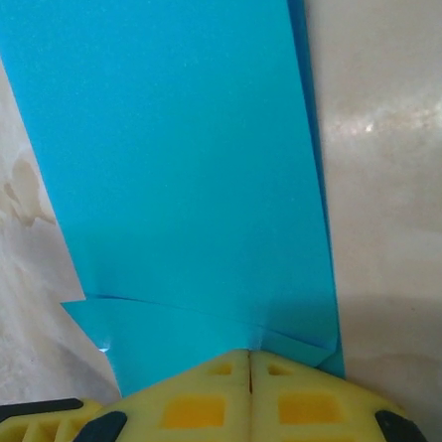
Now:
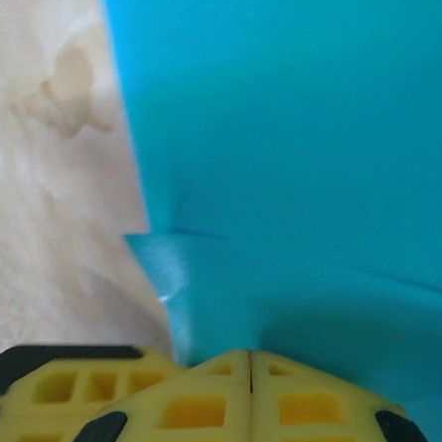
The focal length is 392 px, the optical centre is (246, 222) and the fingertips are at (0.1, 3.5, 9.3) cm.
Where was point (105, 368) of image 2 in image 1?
[50, 419]
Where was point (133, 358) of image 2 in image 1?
[73, 408]
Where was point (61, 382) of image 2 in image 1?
[14, 433]
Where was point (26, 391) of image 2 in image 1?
out of view
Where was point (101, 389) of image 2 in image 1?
[47, 435]
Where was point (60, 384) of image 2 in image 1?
[14, 435]
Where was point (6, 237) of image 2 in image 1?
out of view
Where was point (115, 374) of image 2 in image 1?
[58, 423]
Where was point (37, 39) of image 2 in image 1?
out of view
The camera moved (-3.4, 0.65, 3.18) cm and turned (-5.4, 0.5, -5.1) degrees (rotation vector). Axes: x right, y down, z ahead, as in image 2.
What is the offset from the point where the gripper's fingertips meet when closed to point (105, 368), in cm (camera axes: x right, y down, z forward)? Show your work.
In image 1: (50, 419)
Lens distortion: small
Corrected for the turn = (50, 419) rotated by (5.4, -0.5, 5.1) degrees = (39, 358)
Shift in x = 39 − 105 = -66 px
Pixels from centre = 39 − 246 = -207 px
Depth = (focal length × move right − pixels from centre × move ahead) / shift = (392 × (-3.4) − (-207) × 3.18) / (-66) = (-1332.8 − (-658.26)) / (-66) = -674.54 / (-66) = 10.2 cm
Right of the camera = (x − centre x) × depth / focal length = (105 − 246) × 10.2 / 392 = -3.7 cm
Down from the camera = (y − centre y) × depth / focal length = (368 − 222) × 10.2 / 392 = 3.8 cm
From the fingertips = (right, down, depth) − fingertips = (-3.7, 3.8, 10.2) − (0.1, 3.5, 9.3) = (-3.8, 0.3, 0.9) cm
Would the fingertips close on that exact spot? maybe
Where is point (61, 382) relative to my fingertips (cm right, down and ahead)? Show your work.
In image 1: (14, 433)
Lens distortion: small
Corrected for the turn = (14, 433) rotated by (5.4, -0.5, 5.1) degrees = (4, 368)
Shift in x = 4 − 61 = -57 px
Pixels from centre = 4 − 246 = -242 px
Depth = (focal length × move right − pixels from centre × move ahead) / shift = (392 × (-3.4) − (-242) × 3.18) / (-57) = (-1332.8 − (-769.56)) / (-57) = -563.24 / (-57) = 9.9 cm
Right of the camera = (x − centre x) × depth / focal length = (61 − 246) × 9.9 / 392 = -4.7 cm
Down from the camera = (y − centre y) × depth / focal length = (382 − 222) × 9.9 / 392 = 4.0 cm
From the fingertips = (right, down, depth) − fingertips = (-4.7, 4.0, 9.9) − (0.1, 3.5, 9.3) = (-4.8, 0.5, 0.6) cm
Would the fingertips close on that exact spot? maybe
